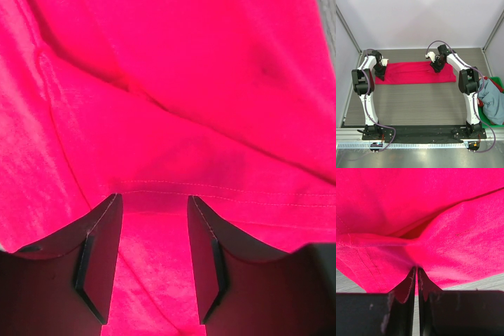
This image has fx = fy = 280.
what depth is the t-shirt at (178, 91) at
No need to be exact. 149 mm
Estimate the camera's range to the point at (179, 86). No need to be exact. 149 mm
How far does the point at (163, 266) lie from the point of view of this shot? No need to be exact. 184 mm
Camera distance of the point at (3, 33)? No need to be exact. 134 mm
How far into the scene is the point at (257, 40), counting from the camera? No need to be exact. 142 mm
